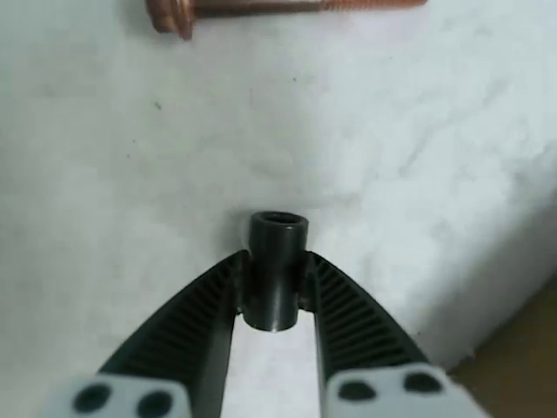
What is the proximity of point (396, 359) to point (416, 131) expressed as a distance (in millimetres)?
85

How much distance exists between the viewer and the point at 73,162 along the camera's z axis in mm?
135

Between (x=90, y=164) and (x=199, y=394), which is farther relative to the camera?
(x=90, y=164)

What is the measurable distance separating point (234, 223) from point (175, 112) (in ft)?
0.143

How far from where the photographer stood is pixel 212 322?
0.093m

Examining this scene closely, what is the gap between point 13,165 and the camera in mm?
133

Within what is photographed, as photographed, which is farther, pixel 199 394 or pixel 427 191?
pixel 427 191

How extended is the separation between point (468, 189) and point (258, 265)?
0.084 metres

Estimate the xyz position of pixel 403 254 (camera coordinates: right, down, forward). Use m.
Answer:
(0.045, 0.018, 0.153)

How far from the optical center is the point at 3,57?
0.405 feet

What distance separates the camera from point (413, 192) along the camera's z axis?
5.74 inches

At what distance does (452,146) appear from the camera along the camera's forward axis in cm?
14.1

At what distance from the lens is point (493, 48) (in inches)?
5.18

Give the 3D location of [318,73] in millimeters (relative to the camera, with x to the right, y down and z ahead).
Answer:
(10, -45, 132)

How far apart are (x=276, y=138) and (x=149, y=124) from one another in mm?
43

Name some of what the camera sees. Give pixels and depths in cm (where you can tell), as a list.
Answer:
- bolt (278, 8)
- short black sleeve (277, 279): 12.1 cm

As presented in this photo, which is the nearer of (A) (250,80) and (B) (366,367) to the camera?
(B) (366,367)

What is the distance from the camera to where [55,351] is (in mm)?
155
